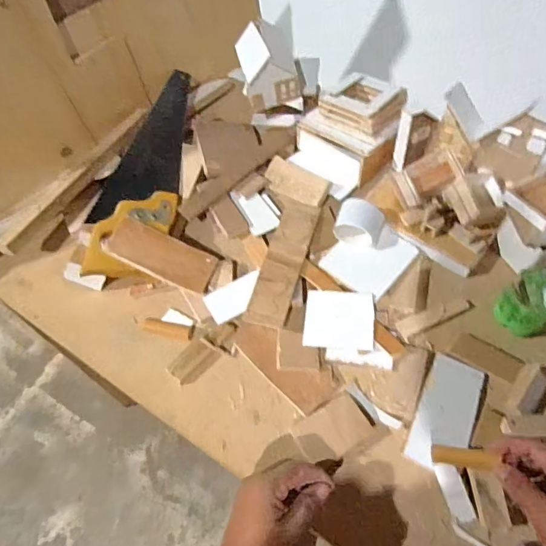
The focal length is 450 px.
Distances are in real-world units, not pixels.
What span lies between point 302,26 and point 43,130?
28.57 inches

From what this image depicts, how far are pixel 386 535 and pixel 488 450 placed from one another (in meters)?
0.143

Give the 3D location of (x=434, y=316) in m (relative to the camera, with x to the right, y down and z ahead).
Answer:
(0.202, 0.055, 0.563)

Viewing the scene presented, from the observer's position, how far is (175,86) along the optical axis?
76.5 centimetres

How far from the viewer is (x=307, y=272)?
0.590 m

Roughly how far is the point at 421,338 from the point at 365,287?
0.306ft

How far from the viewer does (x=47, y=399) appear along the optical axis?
56.24 inches

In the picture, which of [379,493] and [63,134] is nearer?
[379,493]

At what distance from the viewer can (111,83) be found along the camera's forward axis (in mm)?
706

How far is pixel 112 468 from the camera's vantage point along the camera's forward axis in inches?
51.87

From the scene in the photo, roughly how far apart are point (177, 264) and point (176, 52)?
16.43 inches

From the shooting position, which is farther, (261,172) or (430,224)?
(261,172)

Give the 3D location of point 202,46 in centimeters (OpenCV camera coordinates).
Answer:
(-12.6, -40.4, 80.7)

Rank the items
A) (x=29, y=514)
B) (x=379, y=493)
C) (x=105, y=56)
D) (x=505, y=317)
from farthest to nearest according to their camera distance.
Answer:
(x=29, y=514)
(x=105, y=56)
(x=505, y=317)
(x=379, y=493)

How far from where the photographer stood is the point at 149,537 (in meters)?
1.204

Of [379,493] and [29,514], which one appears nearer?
[379,493]

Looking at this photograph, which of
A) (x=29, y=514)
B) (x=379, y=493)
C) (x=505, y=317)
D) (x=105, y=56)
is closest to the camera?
(x=379, y=493)

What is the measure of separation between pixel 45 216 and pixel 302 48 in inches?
31.96

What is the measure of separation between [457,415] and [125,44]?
0.697 m

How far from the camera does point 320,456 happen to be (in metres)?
0.480

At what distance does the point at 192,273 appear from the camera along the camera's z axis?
58.4 cm

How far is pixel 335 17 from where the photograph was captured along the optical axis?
3.544ft

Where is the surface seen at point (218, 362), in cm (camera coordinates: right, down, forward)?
(-6.7, 10.9, 55.7)
